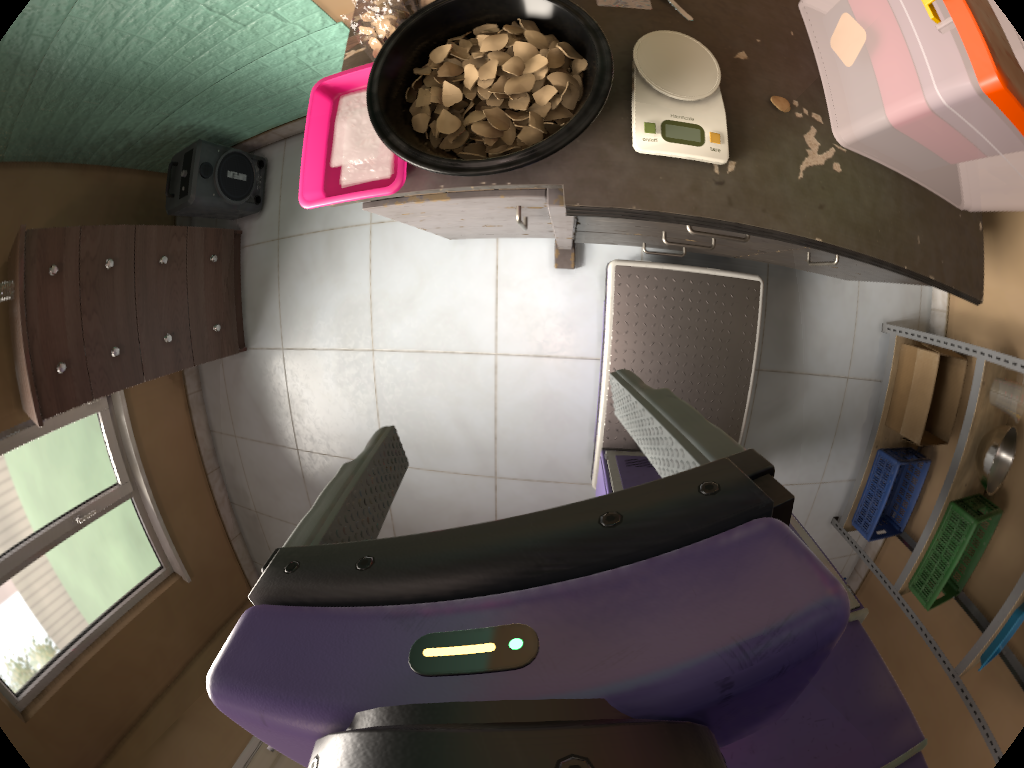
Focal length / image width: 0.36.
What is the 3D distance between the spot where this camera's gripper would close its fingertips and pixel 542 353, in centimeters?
113.1

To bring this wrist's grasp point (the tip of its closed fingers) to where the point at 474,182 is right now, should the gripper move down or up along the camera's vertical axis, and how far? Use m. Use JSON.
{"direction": "up", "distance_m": 0.334}

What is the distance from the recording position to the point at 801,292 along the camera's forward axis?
1085mm

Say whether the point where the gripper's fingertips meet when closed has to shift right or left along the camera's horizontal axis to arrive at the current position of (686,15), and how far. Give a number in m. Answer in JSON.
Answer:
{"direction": "right", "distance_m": 0.314}

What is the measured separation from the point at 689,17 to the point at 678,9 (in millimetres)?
25

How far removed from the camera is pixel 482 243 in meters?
1.23

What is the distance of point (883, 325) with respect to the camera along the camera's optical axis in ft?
3.35

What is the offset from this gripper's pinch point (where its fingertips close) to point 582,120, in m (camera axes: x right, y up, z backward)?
(0.091, 0.344, -0.188)

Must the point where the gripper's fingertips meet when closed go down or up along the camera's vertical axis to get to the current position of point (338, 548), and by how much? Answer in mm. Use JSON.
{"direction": "down", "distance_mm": 19}

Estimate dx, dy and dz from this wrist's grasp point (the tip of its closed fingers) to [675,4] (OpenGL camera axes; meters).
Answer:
(0.296, 0.697, -0.180)

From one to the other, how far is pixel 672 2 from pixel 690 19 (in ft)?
0.16

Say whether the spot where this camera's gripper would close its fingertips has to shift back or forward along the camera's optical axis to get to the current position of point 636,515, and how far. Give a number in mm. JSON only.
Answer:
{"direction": "back", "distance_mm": 121}

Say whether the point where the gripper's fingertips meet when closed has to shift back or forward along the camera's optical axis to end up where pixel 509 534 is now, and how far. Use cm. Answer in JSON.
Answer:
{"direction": "back", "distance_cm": 11.7}

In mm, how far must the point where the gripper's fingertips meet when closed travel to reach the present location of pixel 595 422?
1202

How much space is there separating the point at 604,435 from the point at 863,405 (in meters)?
1.28

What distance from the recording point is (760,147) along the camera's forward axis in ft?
1.41

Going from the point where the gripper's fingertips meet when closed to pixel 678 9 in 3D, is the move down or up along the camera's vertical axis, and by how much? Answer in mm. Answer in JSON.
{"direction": "up", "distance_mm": 686}

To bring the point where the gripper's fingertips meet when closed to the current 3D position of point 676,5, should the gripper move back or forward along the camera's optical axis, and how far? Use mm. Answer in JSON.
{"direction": "forward", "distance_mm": 180}

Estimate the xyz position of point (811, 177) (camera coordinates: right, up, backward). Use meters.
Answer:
(0.516, 0.356, -0.421)

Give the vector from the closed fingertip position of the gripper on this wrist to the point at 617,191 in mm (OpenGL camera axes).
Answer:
(163, 309, -309)
